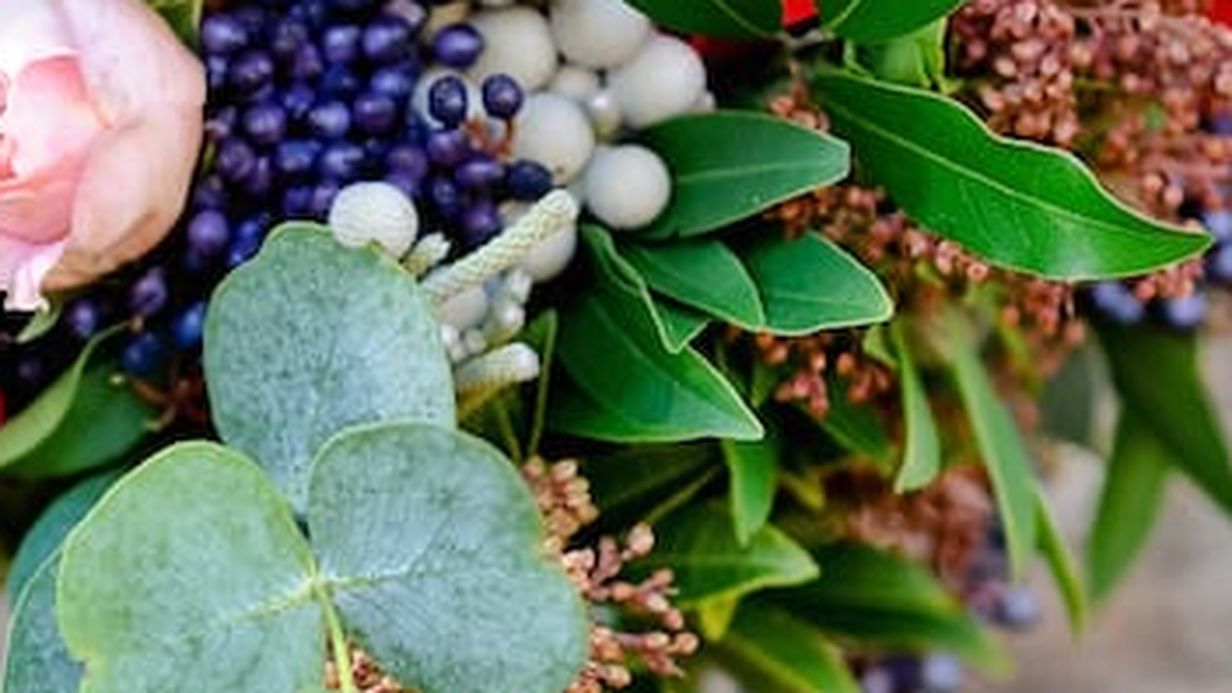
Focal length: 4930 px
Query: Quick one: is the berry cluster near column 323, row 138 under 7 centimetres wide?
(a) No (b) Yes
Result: b
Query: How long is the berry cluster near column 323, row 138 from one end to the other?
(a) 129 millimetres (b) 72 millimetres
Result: b
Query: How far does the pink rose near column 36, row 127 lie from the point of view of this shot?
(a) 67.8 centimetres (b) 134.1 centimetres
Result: a
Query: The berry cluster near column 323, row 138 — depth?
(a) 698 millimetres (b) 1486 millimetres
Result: a
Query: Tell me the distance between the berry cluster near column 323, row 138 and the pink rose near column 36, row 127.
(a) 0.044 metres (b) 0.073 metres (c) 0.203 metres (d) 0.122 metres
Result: a
